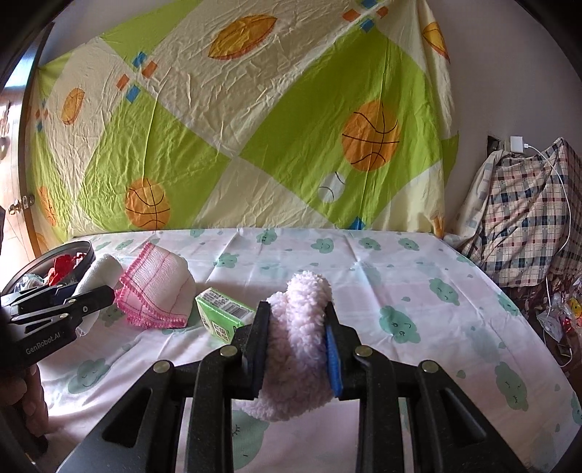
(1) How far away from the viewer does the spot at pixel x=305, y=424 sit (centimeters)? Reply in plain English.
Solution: In this image, the depth of the spot at pixel x=305, y=424 is roughly 13.2 cm.
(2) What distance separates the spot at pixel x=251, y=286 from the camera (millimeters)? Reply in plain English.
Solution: From where the picture was taken, the spot at pixel x=251, y=286 is about 306 mm away.
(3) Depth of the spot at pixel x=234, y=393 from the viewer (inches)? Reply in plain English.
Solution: In camera coordinates, the spot at pixel x=234, y=393 has a depth of 2.5 in.
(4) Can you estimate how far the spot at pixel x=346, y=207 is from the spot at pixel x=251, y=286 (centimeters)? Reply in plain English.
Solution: The spot at pixel x=251, y=286 and the spot at pixel x=346, y=207 are 29.8 cm apart.
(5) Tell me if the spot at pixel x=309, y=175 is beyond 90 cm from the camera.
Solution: No.
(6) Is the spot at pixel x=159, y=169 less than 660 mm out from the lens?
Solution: Yes.
